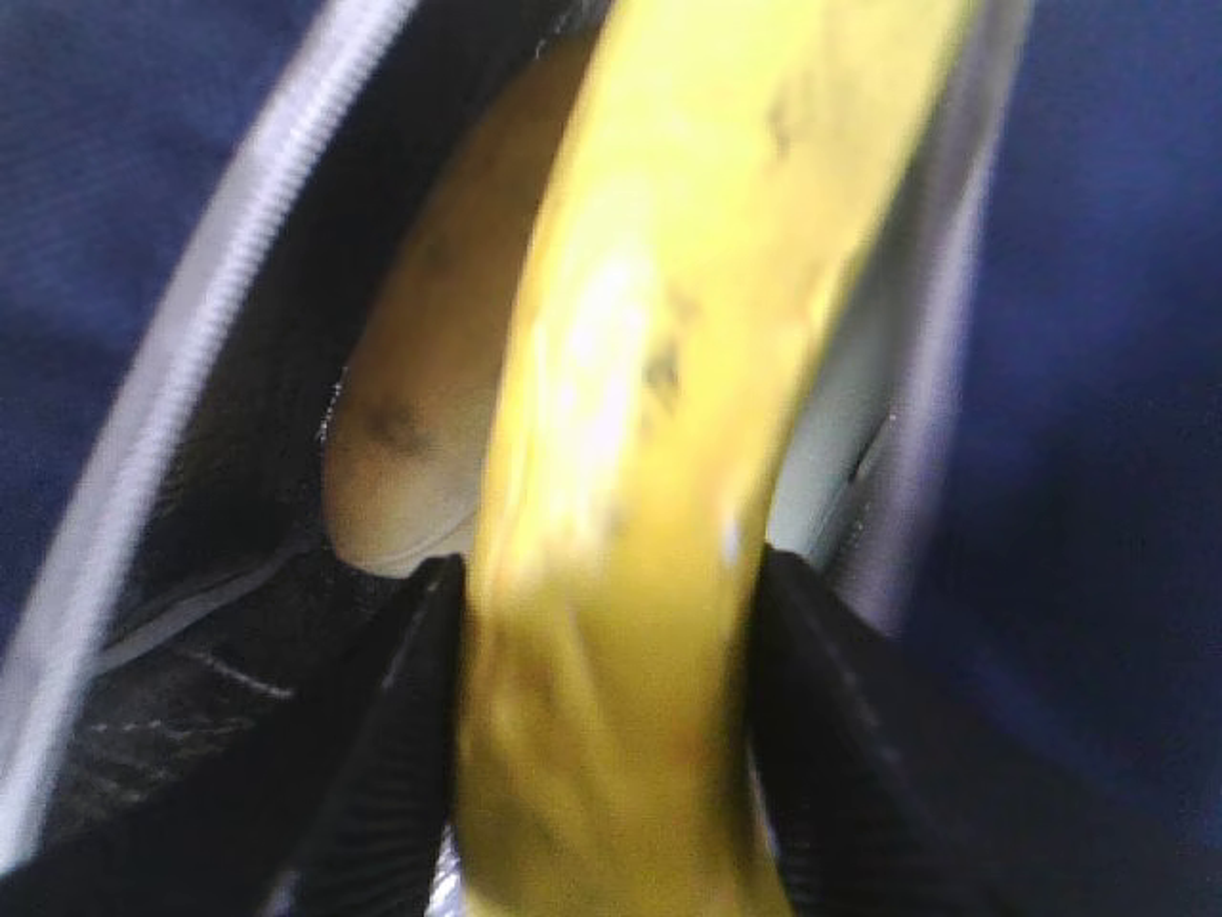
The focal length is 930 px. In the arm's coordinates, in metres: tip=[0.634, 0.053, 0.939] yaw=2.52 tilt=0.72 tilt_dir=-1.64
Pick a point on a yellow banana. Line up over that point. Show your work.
Yellow banana: pixel (650, 461)
Spot straight below the gripper: (606, 620)
Gap right in the picture ≈ 0.016 m
Gap up in the picture ≈ 0.017 m
Picture right, in the arm's axes = (cos(yaw), sin(yaw)) = (cos(2.52), sin(2.52)) = (-0.813, 0.582)
Picture up, in the arm's axes = (-sin(yaw), cos(yaw)) = (-0.582, -0.813)
Move = gap right × picture right + gap up × picture up = 0.016 × (-0.813, 0.582) + 0.017 × (-0.582, -0.813) = (-0.023, -0.005) m
New position = tip + move = (0.634, 0.053) + (-0.023, -0.005) = (0.611, 0.048) m
Length of the move = √((-0.023)² + (-0.005)²) = 0.024 m
Already lined up (within 0.02 m)? 0.024 ≥ 0.02, so no
